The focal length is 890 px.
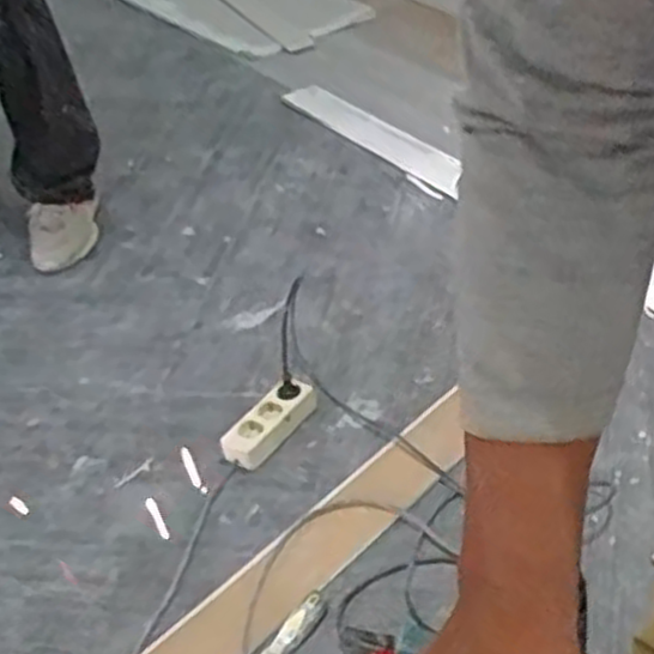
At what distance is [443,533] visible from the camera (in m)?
1.124

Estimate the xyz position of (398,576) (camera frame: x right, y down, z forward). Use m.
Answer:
(0.088, 0.310, 1.083)

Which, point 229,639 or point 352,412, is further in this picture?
point 352,412

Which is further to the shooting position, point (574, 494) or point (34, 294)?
point (34, 294)

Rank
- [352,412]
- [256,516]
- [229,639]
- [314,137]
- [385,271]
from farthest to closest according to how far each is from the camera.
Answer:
1. [314,137]
2. [385,271]
3. [352,412]
4. [256,516]
5. [229,639]

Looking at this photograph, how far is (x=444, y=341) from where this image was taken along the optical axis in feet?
4.676

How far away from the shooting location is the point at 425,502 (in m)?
1.174

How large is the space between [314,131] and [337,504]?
4.090ft

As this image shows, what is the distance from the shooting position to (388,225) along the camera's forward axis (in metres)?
1.775

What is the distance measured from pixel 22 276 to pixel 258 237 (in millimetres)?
437

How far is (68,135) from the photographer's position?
6.138ft

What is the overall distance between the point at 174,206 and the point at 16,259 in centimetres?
33.4

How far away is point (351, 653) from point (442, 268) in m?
0.782

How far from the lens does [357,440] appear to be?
4.268 ft

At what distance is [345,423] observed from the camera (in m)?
1.329

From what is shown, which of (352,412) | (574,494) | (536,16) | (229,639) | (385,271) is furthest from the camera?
(385,271)

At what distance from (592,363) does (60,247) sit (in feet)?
5.072

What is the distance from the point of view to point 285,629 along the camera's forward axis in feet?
3.396

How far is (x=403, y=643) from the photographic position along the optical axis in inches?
39.23

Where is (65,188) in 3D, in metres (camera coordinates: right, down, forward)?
(-0.510, -0.268, 1.879)

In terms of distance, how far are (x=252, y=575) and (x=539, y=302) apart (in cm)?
84.5

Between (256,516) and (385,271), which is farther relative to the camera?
(385,271)

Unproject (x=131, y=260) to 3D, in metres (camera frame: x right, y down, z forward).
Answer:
(-0.367, -0.122, 1.779)
